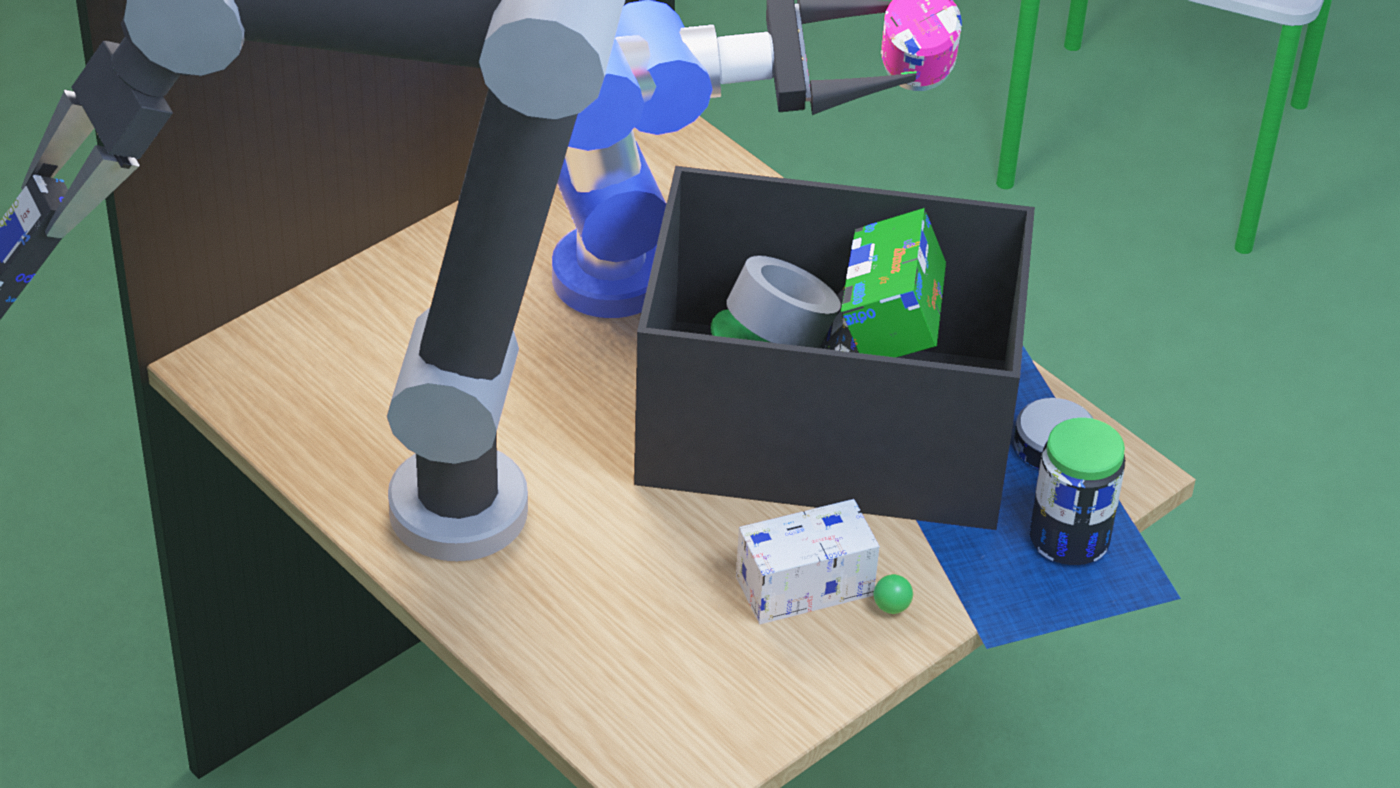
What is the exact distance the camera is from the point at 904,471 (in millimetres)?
2937

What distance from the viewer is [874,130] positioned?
4.565 metres

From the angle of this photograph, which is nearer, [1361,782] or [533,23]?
[533,23]

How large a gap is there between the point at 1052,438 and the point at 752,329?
0.340m

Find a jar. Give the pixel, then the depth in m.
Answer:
[1078, 491], 2.864 m

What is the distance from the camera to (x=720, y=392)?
114.01 inches

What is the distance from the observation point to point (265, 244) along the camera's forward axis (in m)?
3.135

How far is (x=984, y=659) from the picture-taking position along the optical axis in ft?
12.432

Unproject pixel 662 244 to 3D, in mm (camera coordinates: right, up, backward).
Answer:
(-38, 153, -2948)

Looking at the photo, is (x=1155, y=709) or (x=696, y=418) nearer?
(x=696, y=418)

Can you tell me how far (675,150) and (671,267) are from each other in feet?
1.241

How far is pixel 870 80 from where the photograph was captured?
3.099 meters

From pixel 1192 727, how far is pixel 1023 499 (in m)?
0.831

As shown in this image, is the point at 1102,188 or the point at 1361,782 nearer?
the point at 1361,782

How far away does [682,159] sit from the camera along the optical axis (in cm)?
338.8

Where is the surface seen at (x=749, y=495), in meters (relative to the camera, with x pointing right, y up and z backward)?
(0.051, -0.105, -2.994)

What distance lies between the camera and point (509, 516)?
2923 mm

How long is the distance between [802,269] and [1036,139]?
1.566 meters
